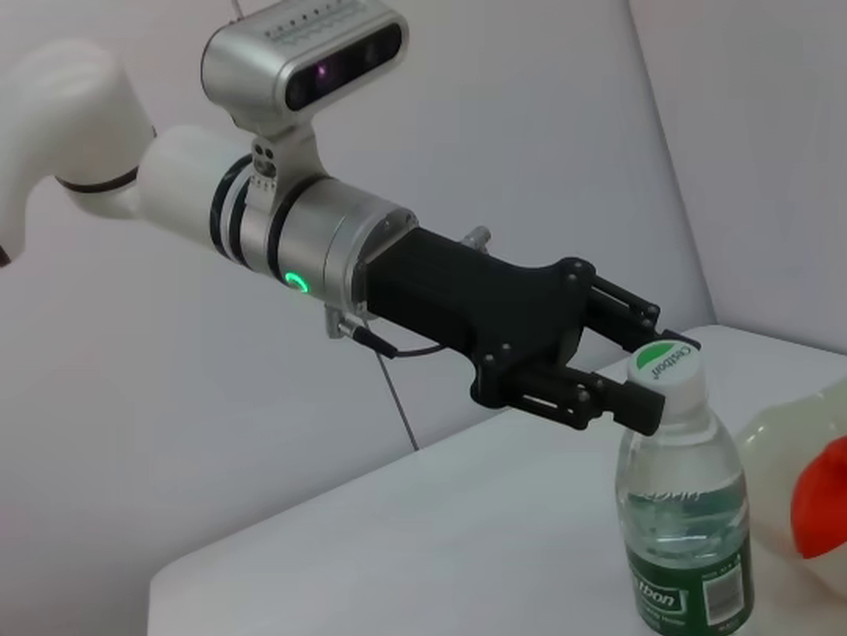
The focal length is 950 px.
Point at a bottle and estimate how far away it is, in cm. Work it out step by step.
Location: (681, 479)
Endpoints: (618, 513), (746, 498)
Span in pixels = √((746 − 618)² + (513 − 498)²) = 129 px
Real span ≈ 6.2 cm
Depth = focal length × real span / span in pixels = 950 × 6.2 / 129 = 45.7 cm
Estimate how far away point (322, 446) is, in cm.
90.5
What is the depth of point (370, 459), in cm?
92.4
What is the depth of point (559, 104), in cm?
91.0
